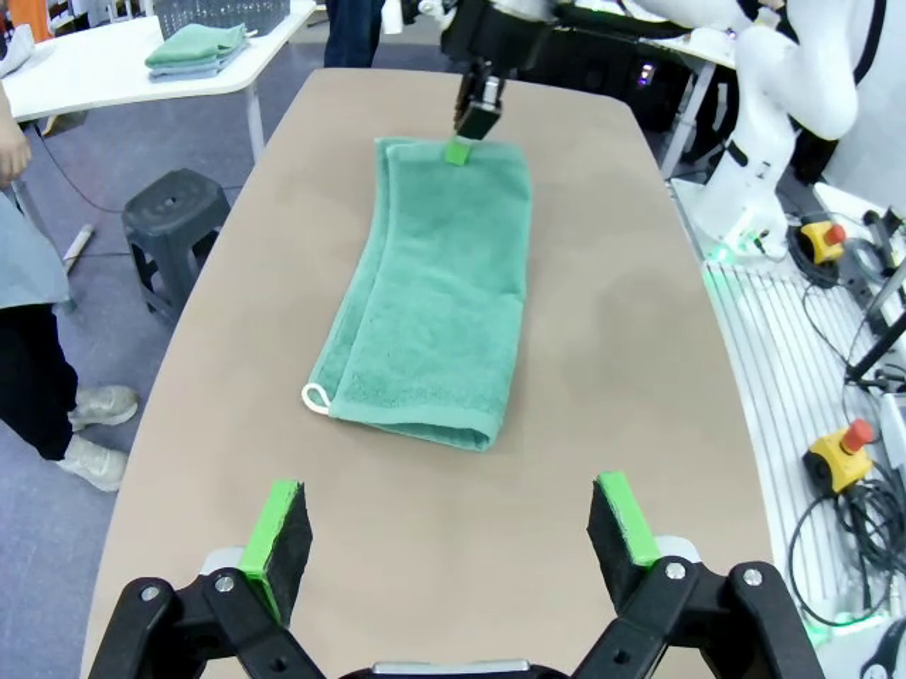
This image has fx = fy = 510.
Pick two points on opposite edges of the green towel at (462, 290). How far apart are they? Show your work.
True span ≈ 17.5 cm
Endpoints: (359, 266), (522, 305)
Span in the image = √((522 − 359)² + (305 − 266)²) = 168 px
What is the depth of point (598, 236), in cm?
61.4
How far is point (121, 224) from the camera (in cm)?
176.8
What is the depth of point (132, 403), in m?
1.293
